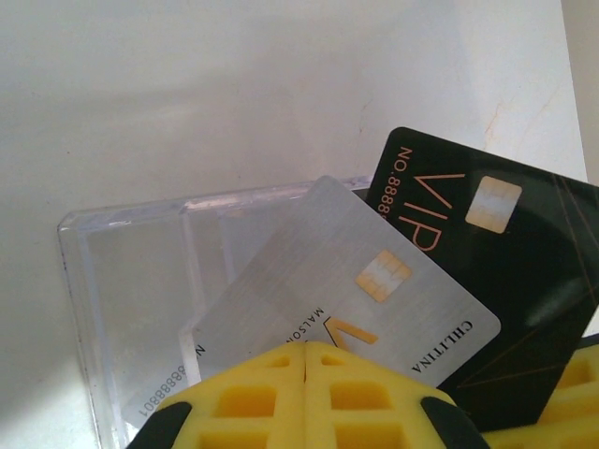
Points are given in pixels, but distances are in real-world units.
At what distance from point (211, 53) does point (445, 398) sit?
0.123 meters

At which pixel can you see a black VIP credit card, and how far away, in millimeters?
[524,281], 88 millimeters

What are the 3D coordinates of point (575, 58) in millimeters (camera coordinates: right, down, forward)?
(282, -170, 373)

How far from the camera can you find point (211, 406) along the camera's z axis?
0.202 feet

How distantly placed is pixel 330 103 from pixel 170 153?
0.252ft

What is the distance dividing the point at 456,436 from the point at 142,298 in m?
0.092

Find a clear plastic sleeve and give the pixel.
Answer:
(132, 281)

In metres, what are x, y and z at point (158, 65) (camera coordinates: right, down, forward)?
(-0.045, -0.050, 0.116)

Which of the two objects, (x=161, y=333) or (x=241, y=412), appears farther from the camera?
(x=161, y=333)

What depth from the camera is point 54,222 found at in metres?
0.098

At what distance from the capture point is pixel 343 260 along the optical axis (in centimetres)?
9.0

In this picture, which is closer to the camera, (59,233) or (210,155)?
(59,233)

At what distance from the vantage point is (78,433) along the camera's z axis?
0.100 meters

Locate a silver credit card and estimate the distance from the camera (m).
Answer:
(356, 290), 0.090 m

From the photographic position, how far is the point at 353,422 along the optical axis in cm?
5.7

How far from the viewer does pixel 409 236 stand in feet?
0.297

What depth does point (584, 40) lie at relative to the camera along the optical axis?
14.37 inches

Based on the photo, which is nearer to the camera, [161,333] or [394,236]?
[394,236]

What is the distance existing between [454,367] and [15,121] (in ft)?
0.413

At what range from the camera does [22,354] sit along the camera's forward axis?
0.307ft
